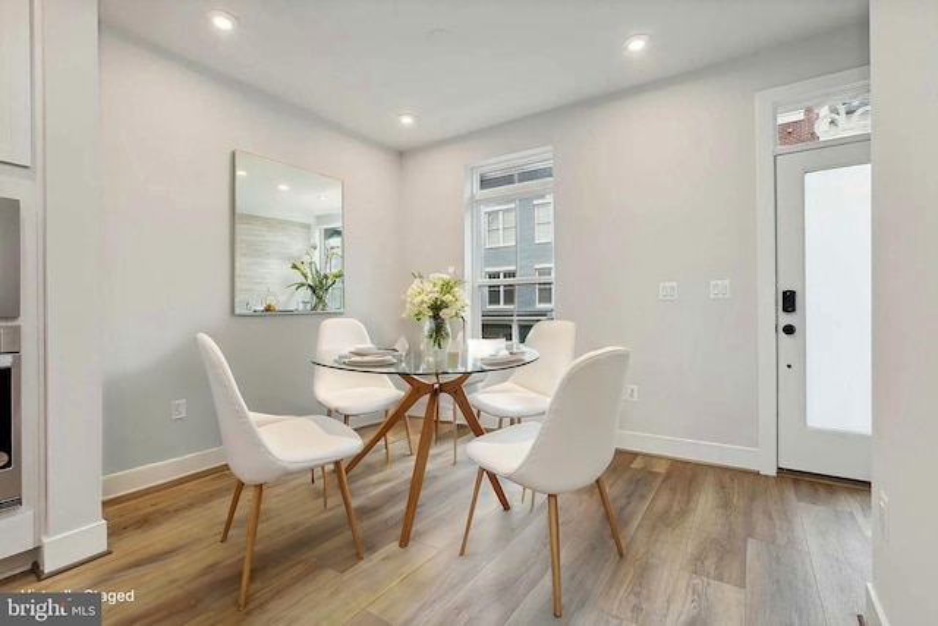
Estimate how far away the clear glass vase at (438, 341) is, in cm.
236.6
